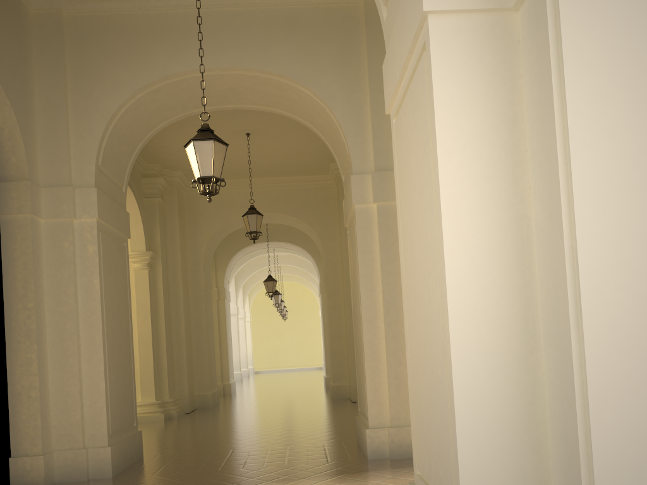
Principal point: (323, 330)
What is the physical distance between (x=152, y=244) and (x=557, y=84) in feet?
41.9

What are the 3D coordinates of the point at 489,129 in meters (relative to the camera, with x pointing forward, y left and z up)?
(3.32, -1.00, 1.21)

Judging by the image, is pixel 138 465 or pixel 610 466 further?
pixel 138 465

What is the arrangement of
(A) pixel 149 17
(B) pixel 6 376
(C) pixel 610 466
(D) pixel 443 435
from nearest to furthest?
1. (C) pixel 610 466
2. (D) pixel 443 435
3. (B) pixel 6 376
4. (A) pixel 149 17

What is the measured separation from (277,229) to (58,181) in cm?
1349

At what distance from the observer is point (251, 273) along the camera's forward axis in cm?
2978

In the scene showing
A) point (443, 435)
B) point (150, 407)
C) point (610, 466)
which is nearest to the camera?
point (610, 466)

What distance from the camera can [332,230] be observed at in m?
16.4

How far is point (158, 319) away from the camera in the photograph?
47.0ft

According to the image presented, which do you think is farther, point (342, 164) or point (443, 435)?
point (342, 164)

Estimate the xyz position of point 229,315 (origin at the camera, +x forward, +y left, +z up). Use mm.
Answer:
(21759, 3690, 602)

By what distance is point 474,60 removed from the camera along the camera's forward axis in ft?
10.9

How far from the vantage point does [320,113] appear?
27.4 feet

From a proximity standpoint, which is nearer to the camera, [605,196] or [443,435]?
[605,196]

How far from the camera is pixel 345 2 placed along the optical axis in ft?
25.8

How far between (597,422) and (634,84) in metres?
1.81

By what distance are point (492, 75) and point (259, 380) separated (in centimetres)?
2618

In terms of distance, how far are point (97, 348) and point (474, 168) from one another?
6009mm

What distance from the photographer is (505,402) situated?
3275 mm

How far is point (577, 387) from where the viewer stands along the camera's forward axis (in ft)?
9.60

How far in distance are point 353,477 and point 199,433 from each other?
17.5 feet

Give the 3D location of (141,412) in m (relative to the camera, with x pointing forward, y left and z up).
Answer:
(13.67, 4.50, -2.03)

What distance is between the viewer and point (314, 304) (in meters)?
43.0
